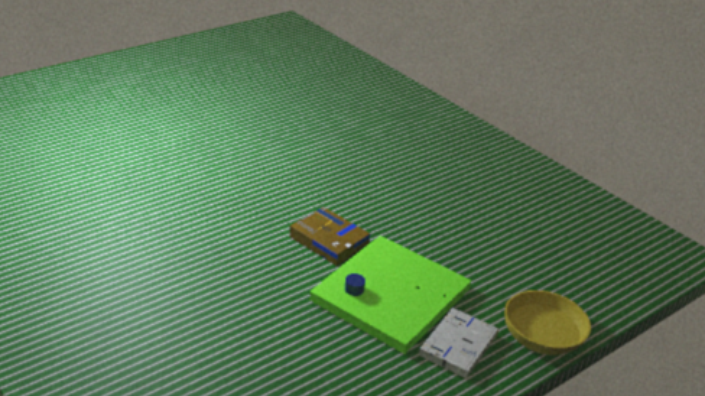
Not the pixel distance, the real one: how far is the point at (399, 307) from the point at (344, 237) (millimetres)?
148 millimeters

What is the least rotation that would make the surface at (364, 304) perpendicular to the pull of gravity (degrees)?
0 deg

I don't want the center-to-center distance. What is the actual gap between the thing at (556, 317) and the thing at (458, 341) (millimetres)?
12 millimeters

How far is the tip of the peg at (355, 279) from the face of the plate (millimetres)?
16 millimeters

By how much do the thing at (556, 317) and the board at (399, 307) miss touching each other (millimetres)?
58 millimeters

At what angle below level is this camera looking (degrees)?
34 deg

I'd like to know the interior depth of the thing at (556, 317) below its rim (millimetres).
17 millimeters

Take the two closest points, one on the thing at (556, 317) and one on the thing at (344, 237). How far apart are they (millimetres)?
213 millimeters

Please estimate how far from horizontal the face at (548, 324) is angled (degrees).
0 deg

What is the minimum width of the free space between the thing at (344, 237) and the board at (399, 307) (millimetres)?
9 millimeters

